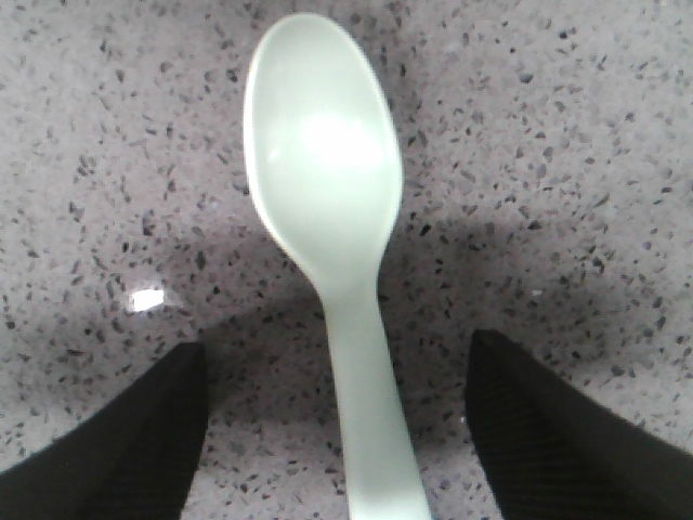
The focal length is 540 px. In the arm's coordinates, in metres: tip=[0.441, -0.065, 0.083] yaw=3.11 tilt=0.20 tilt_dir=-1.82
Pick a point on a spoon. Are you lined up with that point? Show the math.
Spoon: pixel (326, 195)
Going straight down, the gripper lands at: (333, 368)
Offset right in the image ≈ -0.002 m
Offset up in the image ≈ 0.040 m
Image right, in the arm's axes = (cos(yaw), sin(yaw)) = (cos(3.11), sin(3.11)) = (-1.000, 0.032)
Image up, in the arm's axes = (-sin(yaw), cos(yaw)) = (-0.032, -1.000)
Move = offset right × image right + offset up × image up = -0.002 × (-1.000, 0.032) + 0.040 × (-0.032, -1.000) = (0.001, -0.040) m
New position = tip + move = (0.441, -0.065) + (0.001, -0.040) = (0.442, -0.105) m
Distance to move = √(0.001² + (-0.040)²) = 0.040 m
Lined up (within 0.02 m)? 0.040 ≥ 0.02, so no
